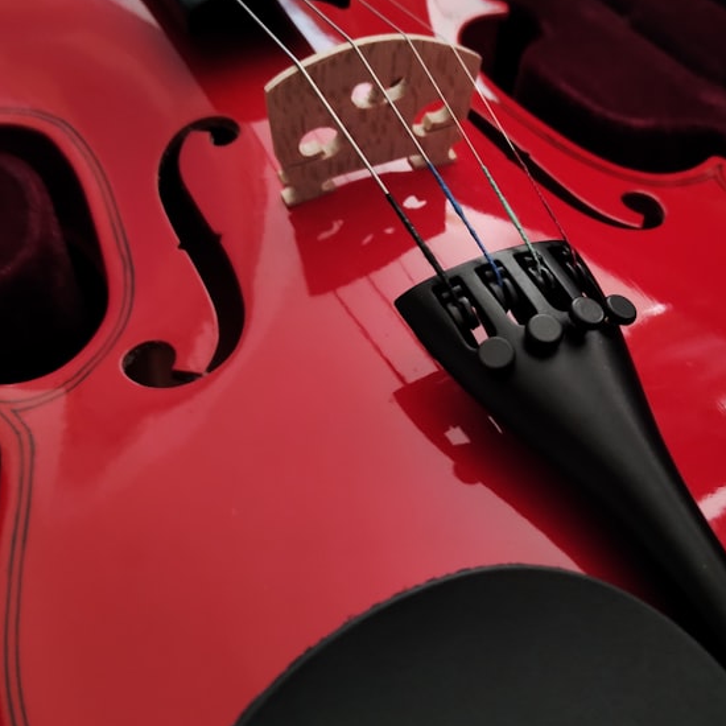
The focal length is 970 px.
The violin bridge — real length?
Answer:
roughly 4.6 cm
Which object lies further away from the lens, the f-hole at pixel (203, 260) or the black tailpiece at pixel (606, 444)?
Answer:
the f-hole
